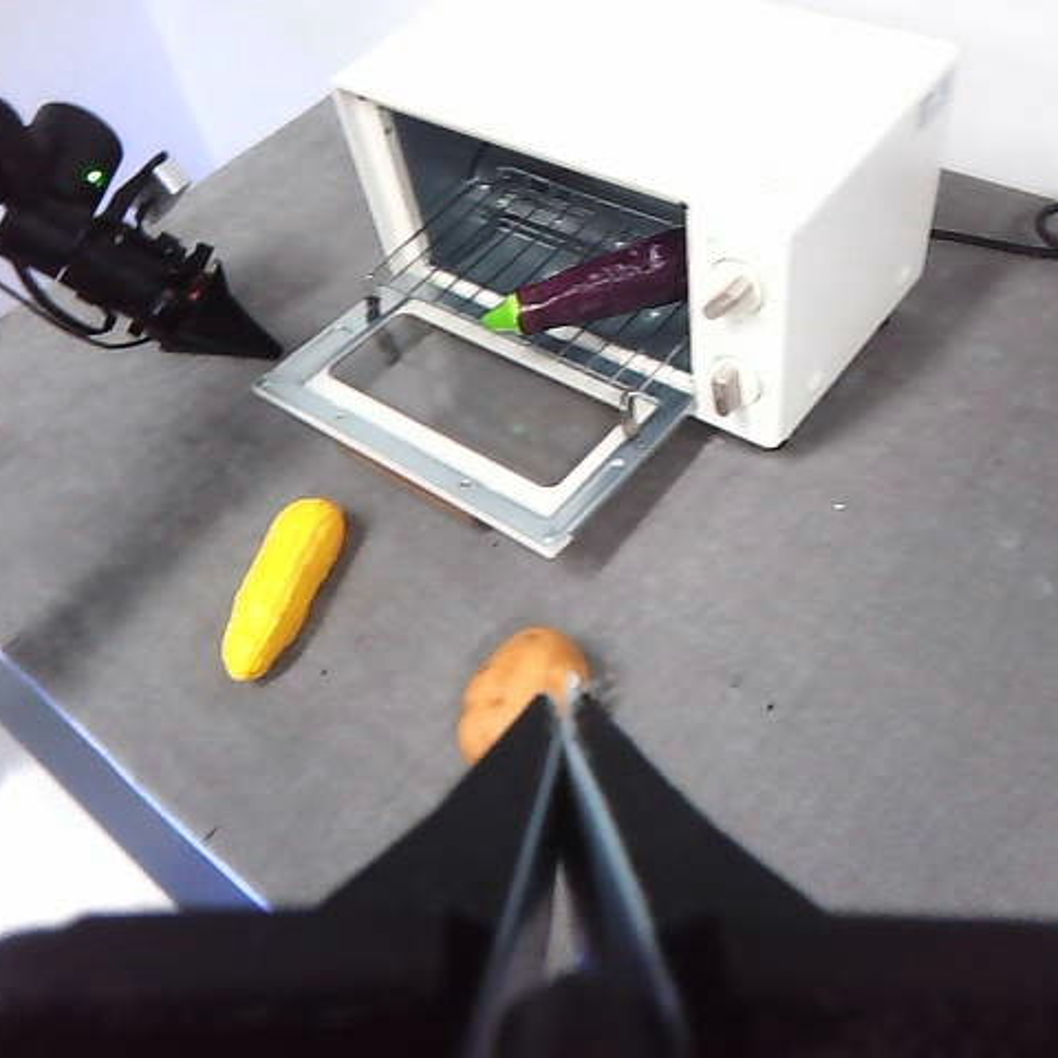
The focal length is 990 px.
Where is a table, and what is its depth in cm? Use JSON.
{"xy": [990, 552], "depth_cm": 62.1}
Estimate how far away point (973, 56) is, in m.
0.77
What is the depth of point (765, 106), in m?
0.59
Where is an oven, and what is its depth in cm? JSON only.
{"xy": [770, 157], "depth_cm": 55.7}
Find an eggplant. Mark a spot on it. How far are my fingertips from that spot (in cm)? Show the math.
Where the fingertips would meet: pixel (565, 717), depth: about 13.4 cm
Eggplant: pixel (598, 285), depth: about 65.1 cm
Ahead = object depth - fingertip depth = 65.1 - 13.4 = 51.7 cm
Right of the fingertips: about 2.1 cm
Down from the fingertips: about -18.4 cm
Total distance = sqrt(ahead^2 + right^2 + down^2) = sqrt(51.7^2 + 2.1^2 + (-18.4)^2) = 54.9 cm
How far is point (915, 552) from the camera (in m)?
0.63
